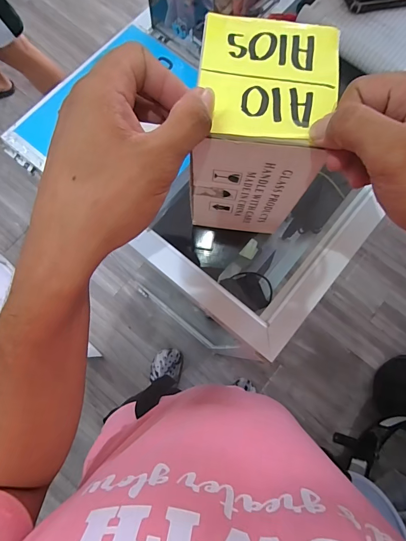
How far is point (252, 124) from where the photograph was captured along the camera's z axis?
0.217m

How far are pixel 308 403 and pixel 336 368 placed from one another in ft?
0.591

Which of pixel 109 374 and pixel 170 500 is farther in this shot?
pixel 109 374

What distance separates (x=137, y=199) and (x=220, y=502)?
19.4cm

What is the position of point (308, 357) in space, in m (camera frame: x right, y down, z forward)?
(0.428, 0.356, 1.371)

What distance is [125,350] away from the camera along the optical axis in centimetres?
138.5

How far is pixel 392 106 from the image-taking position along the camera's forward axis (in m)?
0.185

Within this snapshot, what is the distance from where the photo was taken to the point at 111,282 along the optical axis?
4.754 ft

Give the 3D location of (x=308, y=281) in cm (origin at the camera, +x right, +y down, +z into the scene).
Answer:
(11.7, 1.2, 37.4)

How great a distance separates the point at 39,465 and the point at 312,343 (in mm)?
1259

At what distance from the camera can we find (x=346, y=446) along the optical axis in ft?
4.113

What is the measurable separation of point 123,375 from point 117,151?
1.319 meters

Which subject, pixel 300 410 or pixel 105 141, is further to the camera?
pixel 300 410

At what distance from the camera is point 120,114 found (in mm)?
178

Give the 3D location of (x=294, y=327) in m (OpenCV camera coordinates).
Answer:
(0.098, 0.061, 0.361)

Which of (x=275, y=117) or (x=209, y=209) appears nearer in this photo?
(x=275, y=117)

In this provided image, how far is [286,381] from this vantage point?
4.461 ft

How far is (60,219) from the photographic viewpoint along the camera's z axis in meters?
0.175

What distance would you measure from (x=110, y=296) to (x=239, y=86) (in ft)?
4.303

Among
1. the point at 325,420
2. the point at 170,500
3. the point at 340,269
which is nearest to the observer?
the point at 170,500

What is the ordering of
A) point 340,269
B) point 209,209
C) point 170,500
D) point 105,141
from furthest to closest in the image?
point 340,269 > point 209,209 > point 170,500 > point 105,141

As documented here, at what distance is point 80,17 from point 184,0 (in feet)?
5.686

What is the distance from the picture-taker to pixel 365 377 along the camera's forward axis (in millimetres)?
1357
